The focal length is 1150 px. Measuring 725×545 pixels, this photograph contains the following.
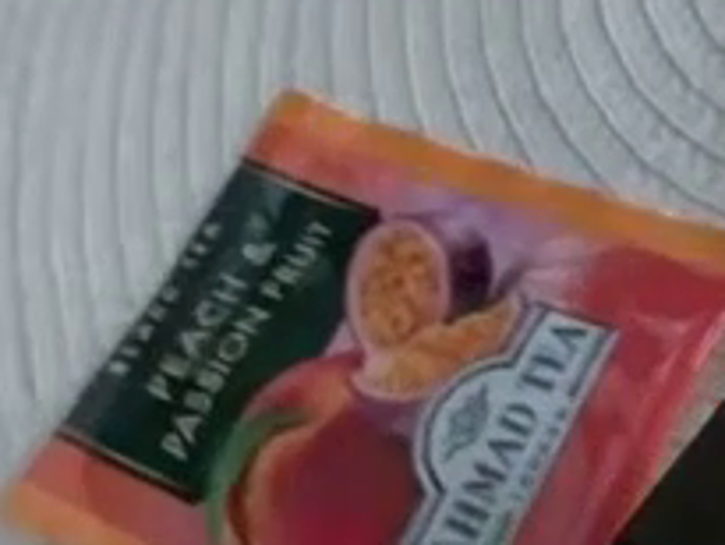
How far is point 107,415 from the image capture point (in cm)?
15.3

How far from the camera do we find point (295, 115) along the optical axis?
16.2cm

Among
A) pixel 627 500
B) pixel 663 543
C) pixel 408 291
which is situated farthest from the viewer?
pixel 408 291

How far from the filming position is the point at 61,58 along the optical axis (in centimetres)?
18.6

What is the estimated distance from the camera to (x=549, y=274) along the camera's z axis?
133mm

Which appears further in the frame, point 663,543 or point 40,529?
point 40,529

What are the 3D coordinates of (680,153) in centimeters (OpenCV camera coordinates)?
(3.8, -1.4, 13.6)

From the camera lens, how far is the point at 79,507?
0.149 metres

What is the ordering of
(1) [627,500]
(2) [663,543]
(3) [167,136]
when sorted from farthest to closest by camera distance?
(3) [167,136]
(1) [627,500]
(2) [663,543]

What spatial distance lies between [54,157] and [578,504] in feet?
0.316

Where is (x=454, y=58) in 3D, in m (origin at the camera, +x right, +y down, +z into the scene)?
(0.013, -0.029, 0.156)

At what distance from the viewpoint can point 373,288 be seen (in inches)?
5.63

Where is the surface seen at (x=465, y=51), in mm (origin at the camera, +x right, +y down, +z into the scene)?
(14, -30, 156)

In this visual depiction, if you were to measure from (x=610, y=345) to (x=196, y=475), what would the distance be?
0.167ft

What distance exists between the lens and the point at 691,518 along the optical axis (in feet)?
0.247

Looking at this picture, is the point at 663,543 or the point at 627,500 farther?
the point at 627,500

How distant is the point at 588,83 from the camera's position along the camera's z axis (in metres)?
0.146

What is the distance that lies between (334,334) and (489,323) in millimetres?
20

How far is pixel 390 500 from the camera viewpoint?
0.129m

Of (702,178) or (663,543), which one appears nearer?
(663,543)

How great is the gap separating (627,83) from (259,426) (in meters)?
0.061

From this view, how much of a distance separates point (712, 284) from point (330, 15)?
0.237 ft

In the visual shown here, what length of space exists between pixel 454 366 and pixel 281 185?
0.038 metres
